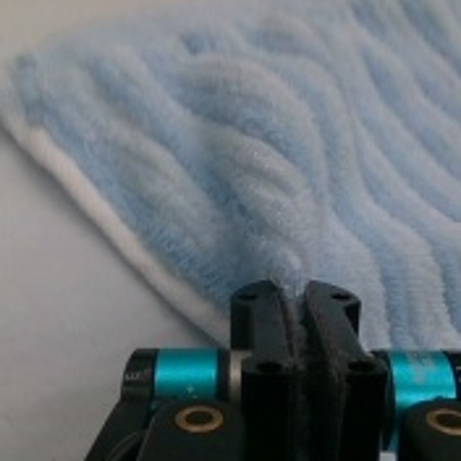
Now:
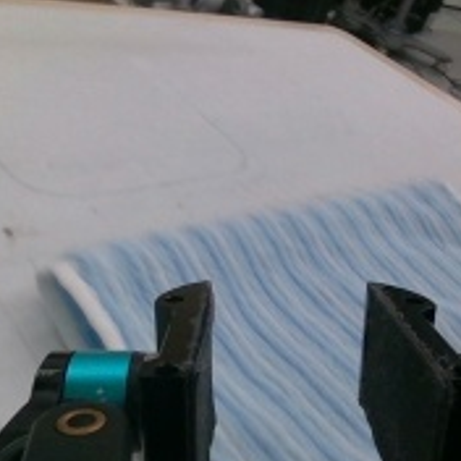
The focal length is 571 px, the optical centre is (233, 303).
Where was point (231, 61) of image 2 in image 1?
out of view
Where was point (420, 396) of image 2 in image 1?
on the gripper
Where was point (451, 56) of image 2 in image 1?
out of view
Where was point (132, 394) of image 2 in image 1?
on the gripper
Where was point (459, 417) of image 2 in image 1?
on the gripper
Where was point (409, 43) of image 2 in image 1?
out of view
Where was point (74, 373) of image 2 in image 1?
on the gripper
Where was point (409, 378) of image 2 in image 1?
on the gripper
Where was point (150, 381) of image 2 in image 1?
on the gripper
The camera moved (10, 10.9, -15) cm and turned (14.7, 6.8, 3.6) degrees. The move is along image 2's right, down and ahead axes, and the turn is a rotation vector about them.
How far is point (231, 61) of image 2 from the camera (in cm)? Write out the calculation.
In image 1: out of view, so can't triangulate
Depth ≈ 46.2 cm
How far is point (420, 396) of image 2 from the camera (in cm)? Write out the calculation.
In image 1: it moves with the camera, so can't triangulate
Depth ≈ 8.1 cm
